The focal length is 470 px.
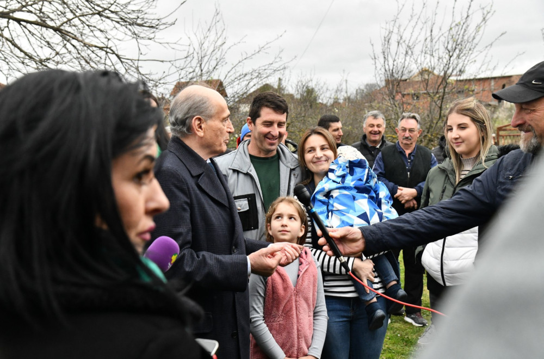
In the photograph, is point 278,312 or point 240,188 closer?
point 278,312

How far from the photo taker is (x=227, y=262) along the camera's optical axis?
250cm

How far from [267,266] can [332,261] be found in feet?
2.91

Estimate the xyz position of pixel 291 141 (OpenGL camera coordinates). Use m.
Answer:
(0.25, 0.49, -6.01)

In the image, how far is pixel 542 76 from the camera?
9.11 ft

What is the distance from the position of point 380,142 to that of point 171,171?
5.37 m

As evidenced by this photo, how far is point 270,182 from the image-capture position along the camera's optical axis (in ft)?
12.8

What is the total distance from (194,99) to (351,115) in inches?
766

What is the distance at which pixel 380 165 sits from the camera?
6.45m

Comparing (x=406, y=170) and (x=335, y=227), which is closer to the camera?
(x=335, y=227)

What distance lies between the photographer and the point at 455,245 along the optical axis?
378cm

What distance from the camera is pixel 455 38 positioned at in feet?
38.4

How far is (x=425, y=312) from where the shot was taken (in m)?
6.32

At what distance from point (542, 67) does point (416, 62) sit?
10.2m

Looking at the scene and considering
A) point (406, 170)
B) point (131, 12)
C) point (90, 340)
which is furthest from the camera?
point (131, 12)

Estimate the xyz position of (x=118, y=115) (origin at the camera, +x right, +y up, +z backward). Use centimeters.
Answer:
(-32, 14, -99)

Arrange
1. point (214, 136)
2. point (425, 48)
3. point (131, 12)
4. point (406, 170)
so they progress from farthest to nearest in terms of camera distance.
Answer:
point (425, 48)
point (131, 12)
point (406, 170)
point (214, 136)

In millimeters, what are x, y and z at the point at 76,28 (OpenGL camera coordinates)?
(-3106, 2404, -7453)

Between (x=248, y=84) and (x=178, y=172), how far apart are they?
25.8 feet

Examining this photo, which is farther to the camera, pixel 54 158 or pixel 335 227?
pixel 335 227

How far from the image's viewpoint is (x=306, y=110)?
61.9 ft

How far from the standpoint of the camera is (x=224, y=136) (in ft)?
9.84

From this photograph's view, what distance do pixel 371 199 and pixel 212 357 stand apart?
260 cm
